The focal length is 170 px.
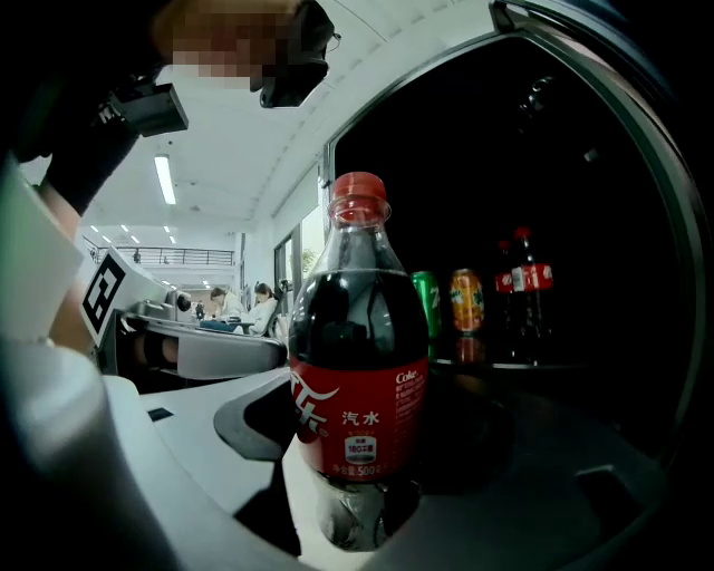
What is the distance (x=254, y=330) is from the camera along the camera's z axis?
152.8 cm

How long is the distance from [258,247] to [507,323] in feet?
12.007

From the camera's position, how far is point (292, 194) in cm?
232.1

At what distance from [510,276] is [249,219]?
14.997 ft

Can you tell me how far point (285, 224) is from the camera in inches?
98.23

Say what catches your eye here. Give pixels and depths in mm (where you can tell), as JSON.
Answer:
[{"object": "fridge", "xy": [579, 167]}, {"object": "orange can", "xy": [466, 299], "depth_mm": 259}, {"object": "green can", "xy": [427, 301], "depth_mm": 259}, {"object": "cola bottle", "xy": [360, 357]}]

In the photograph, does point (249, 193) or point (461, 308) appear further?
point (249, 193)

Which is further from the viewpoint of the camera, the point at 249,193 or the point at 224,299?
the point at 249,193

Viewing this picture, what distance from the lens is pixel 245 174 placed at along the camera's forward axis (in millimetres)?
2136

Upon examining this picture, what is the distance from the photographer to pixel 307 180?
1.990 meters

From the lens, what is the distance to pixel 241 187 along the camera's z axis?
7.898 feet

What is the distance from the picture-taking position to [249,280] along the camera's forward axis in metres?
3.471

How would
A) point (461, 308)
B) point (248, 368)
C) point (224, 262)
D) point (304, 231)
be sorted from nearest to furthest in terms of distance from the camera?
point (248, 368) < point (461, 308) < point (304, 231) < point (224, 262)

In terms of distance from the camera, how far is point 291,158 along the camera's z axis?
6.225 feet

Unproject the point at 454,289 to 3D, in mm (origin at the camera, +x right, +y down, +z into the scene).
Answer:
(171, 9, 279)

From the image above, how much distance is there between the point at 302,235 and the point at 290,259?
46.5 centimetres

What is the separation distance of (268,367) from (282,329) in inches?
85.72

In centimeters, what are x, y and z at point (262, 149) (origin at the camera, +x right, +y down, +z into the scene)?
(-134.4, -187.7, 178.1)
